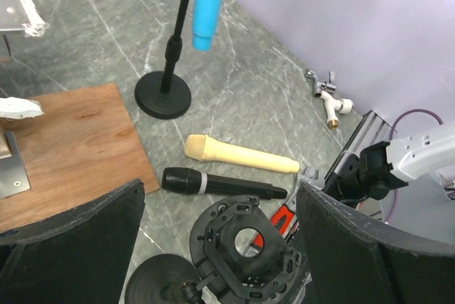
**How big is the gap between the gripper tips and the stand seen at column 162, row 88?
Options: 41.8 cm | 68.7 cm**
41.8 cm

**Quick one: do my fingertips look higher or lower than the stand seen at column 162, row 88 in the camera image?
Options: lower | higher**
lower

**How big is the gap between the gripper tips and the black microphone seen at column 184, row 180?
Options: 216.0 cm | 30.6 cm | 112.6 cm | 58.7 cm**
30.6 cm

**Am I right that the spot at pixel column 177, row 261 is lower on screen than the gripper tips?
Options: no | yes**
yes

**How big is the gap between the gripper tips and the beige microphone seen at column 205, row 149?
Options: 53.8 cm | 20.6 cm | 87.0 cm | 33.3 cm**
33.3 cm

